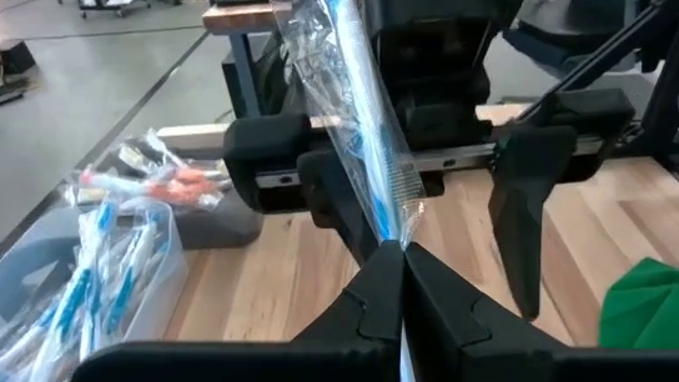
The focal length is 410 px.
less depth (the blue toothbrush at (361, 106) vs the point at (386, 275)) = point at (386, 275)
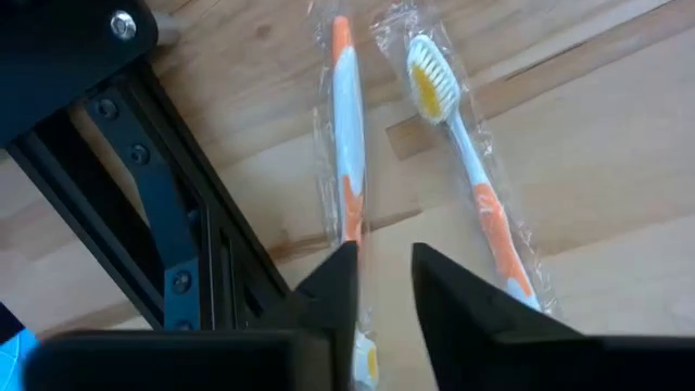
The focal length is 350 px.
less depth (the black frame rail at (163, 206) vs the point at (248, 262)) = black frame rail at (163, 206)
